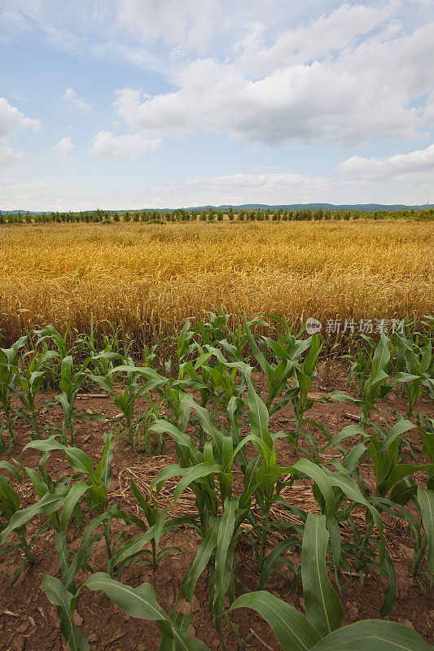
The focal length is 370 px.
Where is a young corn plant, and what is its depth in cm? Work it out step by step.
Location: (83, 486)
Edge pixels: (54, 439), (109, 564)
Apparent size = √((109 − 54)² + (564 − 439)²) = 137 px
Physical size ≈ 45.4 cm
Distance from the camera = focal length × physical size / apparent size = 370 × 45.4 / 137 = 122.6 cm
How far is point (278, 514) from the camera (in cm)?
148.1
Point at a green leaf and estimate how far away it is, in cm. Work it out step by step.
Location: (318, 578)
Edge pixels: (310, 513), (326, 634)
Apparent size = √((326 − 310)² + (634 − 513)²) = 122 px
Physical size ≈ 28.8 cm
Distance from the camera = focal length × physical size / apparent size = 370 × 28.8 / 122 = 87.3 cm
